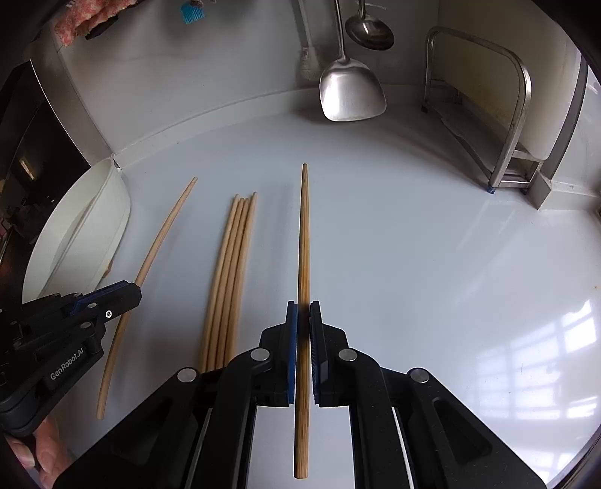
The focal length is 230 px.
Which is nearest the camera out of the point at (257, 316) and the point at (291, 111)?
Should be the point at (257, 316).
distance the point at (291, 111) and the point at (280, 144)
Somewhere around 11.5 cm.
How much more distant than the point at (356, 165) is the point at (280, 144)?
The point at (280, 144) is 4.8 cm farther back.
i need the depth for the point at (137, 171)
I'd say 36.3 cm.
